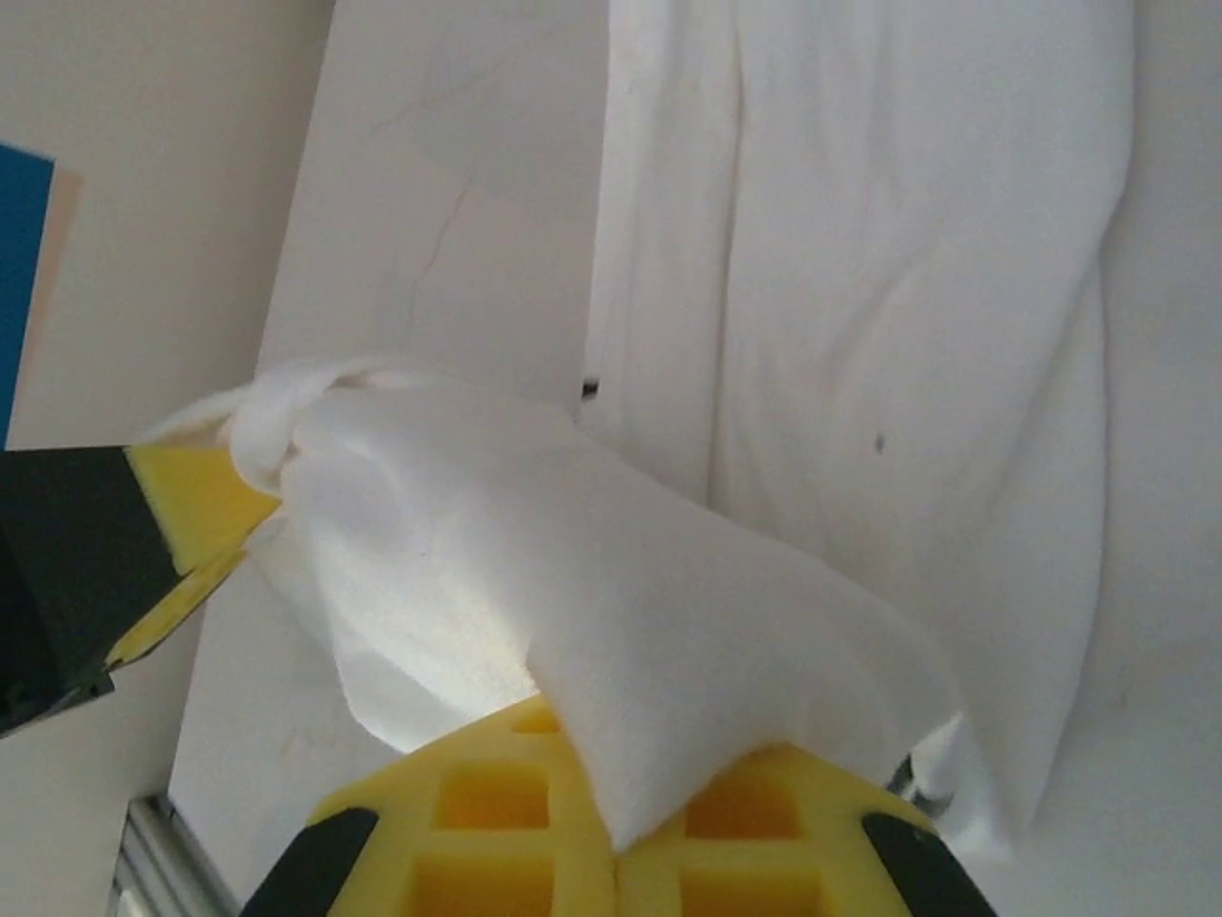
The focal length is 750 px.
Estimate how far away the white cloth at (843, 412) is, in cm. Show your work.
Physical size ≈ 18.7 cm
Endpoints: (598, 396), (1104, 431)
Size in pixels = √((1104 - 598)² + (431 - 396)²) = 507 px
Distance from the camera = focal length · physical size / size in pixels = 750 · 18.7 / 507 = 27.7 cm
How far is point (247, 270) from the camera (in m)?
0.59
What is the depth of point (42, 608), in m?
0.17
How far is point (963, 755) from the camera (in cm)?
21.1
